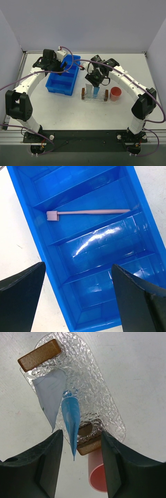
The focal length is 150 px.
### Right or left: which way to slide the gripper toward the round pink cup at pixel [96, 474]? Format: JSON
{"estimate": "right"}

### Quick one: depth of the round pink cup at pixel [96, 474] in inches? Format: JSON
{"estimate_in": 11.7}

